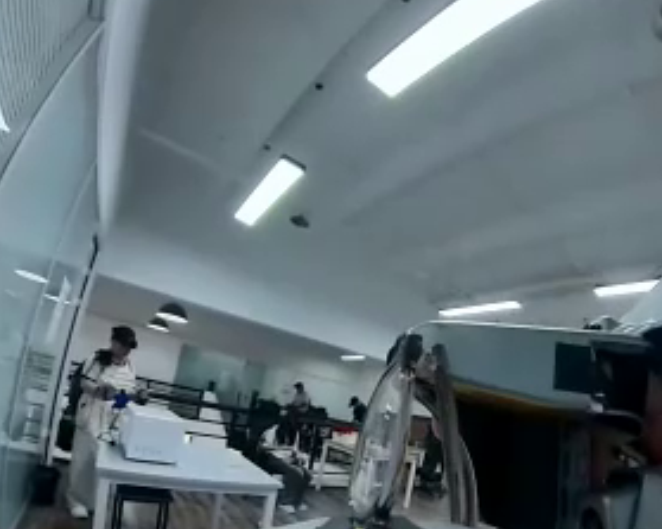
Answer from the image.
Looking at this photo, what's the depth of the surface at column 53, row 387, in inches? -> Roughly 113.0 in from the viewpoint.
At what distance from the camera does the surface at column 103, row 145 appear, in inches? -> That's 80.4 in.
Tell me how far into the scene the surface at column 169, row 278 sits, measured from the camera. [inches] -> About 167.3 in.
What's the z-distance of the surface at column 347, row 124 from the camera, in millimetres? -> It's about 3361 mm away.
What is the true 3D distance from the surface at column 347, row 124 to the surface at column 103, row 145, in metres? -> About 2.088 m, straight-line.
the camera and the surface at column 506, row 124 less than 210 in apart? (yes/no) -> Yes.
